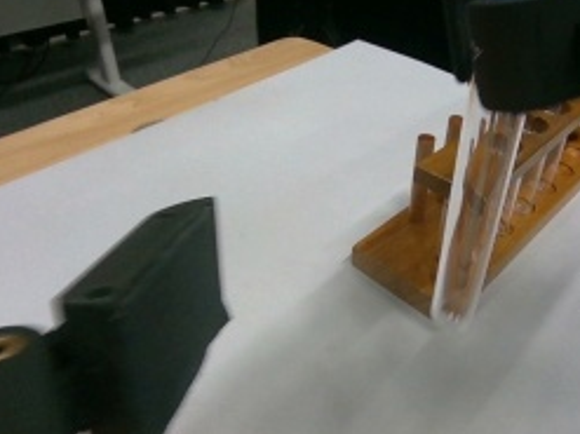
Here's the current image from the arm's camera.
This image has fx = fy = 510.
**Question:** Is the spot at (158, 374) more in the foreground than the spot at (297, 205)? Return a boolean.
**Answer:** True

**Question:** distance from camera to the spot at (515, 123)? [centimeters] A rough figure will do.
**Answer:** 10 cm

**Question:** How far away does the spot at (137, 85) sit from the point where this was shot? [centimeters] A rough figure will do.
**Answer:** 186 cm

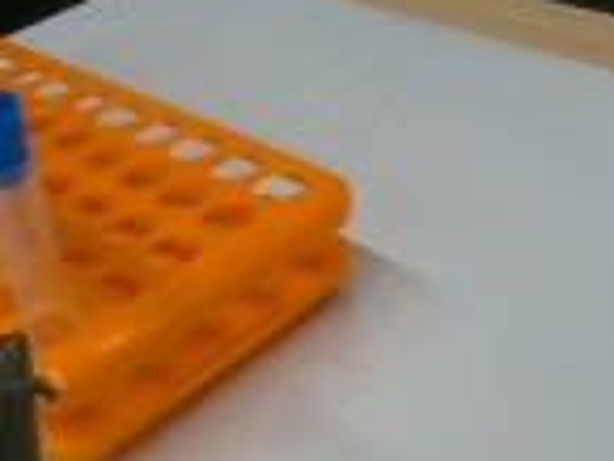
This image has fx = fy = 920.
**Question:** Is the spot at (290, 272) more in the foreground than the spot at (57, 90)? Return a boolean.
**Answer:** True

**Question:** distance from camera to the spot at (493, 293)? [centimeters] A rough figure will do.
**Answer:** 32 cm

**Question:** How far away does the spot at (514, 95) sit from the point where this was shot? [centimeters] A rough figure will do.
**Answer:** 43 cm

